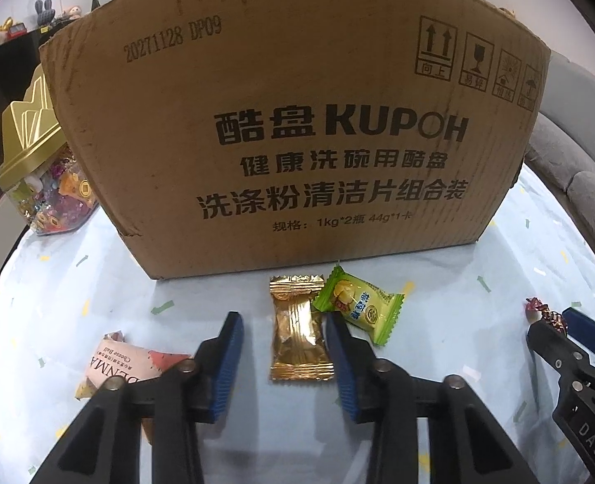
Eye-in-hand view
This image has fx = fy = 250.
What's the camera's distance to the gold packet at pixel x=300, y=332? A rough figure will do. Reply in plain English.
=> I'd say 114mm.
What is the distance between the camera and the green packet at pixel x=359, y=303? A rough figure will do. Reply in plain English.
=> It's roughly 118mm from the lens.
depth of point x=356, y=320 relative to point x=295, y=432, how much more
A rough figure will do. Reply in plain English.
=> Around 28mm, I think.
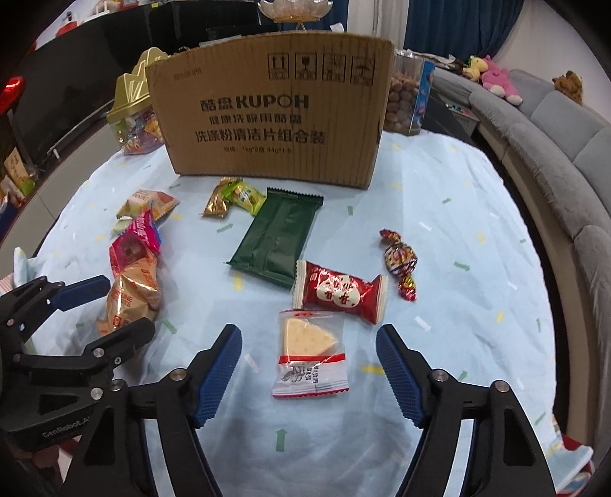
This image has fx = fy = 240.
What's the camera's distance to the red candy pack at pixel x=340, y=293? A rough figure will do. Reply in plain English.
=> I'd say 144mm.
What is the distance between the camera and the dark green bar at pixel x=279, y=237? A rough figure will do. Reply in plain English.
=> It's roughly 180mm from the lens.
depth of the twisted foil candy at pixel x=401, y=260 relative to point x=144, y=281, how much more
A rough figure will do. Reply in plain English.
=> Around 33mm, I think.
